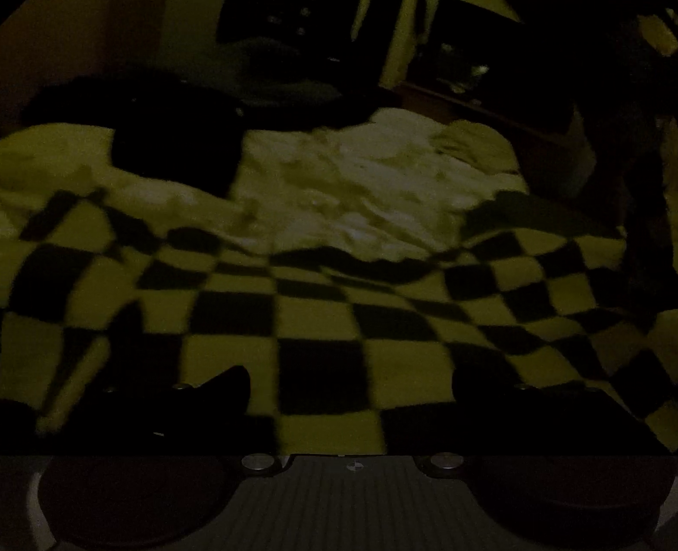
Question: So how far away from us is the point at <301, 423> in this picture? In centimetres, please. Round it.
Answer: 14 centimetres

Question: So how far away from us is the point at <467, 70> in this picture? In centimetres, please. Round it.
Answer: 153 centimetres

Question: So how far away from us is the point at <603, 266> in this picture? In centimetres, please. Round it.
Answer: 24 centimetres

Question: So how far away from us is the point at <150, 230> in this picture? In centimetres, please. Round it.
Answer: 26 centimetres

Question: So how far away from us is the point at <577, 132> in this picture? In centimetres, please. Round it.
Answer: 154 centimetres

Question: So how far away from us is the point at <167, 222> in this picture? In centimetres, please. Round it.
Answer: 30 centimetres

